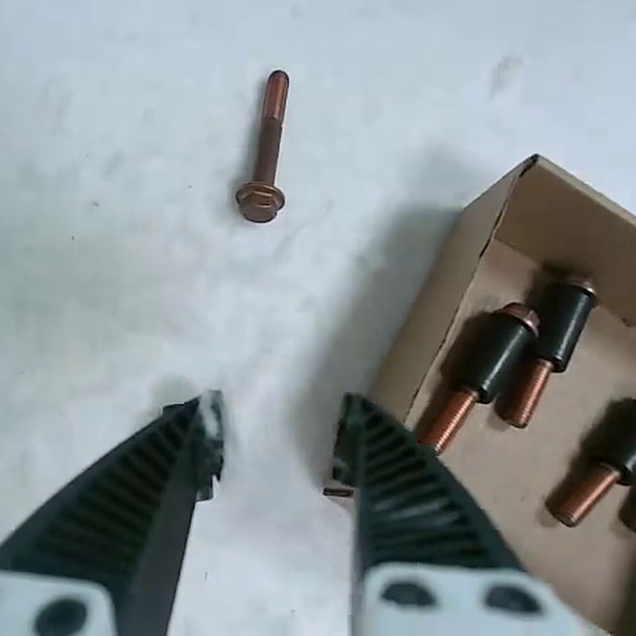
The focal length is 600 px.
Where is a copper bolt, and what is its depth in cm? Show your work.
Location: (579, 500)
Endpoints: (558, 519), (610, 467)
Size in the image = sqrt((610 - 558)**2 + (519 - 467)**2) = 74 px
Real size ~ 3.0 cm
Depth = focal length * real size / size in the image = 600 * 3.0 / 74 = 24.3 cm
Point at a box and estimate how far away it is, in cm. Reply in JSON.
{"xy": [537, 219], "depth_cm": 25.1}
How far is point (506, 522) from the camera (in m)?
0.242
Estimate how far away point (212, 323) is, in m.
0.243
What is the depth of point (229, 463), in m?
0.230
